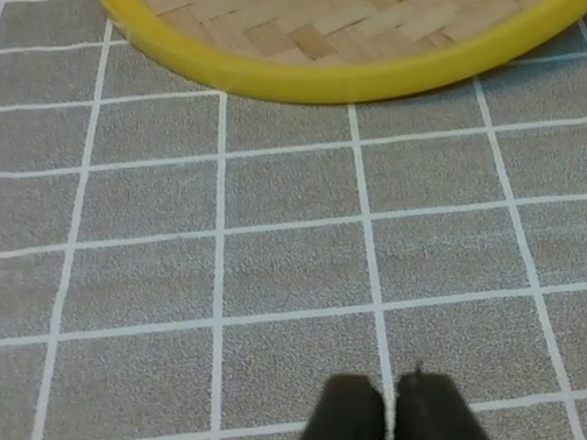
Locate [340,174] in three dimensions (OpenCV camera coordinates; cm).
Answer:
(1.6, -1.6, 36.0)

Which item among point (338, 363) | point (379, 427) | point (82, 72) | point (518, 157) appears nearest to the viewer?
point (379, 427)

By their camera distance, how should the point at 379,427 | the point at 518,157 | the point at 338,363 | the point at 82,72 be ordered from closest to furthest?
the point at 379,427, the point at 338,363, the point at 518,157, the point at 82,72

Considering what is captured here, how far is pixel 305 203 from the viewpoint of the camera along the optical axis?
1.151 feet

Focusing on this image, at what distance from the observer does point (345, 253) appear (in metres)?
0.332

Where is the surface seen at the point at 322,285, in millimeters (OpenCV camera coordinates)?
(9, 20, 322)

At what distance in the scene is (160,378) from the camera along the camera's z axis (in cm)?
30.2

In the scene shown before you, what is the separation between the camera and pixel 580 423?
0.906 ft

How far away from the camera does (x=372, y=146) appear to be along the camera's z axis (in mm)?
369

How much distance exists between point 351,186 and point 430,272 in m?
0.049

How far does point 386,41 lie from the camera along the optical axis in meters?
0.396

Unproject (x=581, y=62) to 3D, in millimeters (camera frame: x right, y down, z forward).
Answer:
(110, -60, 393)

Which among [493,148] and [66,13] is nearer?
[493,148]

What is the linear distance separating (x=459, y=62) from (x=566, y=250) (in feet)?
0.290

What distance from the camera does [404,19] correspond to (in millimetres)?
404

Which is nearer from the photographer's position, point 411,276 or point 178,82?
point 411,276

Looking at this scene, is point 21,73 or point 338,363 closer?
point 338,363

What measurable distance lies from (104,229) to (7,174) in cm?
5.1

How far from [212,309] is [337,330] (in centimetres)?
3.9

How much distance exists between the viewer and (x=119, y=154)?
1.246ft

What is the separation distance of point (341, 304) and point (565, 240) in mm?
74

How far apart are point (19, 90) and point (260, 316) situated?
6.28 inches

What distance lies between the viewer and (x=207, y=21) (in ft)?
1.399
